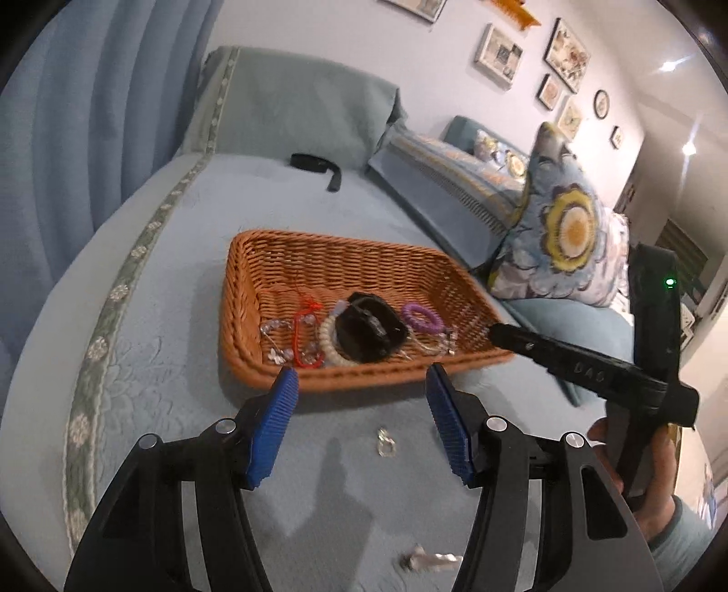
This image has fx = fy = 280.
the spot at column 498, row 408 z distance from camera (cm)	28
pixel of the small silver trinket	column 387, row 443
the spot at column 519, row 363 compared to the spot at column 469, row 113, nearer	spot at column 519, row 363
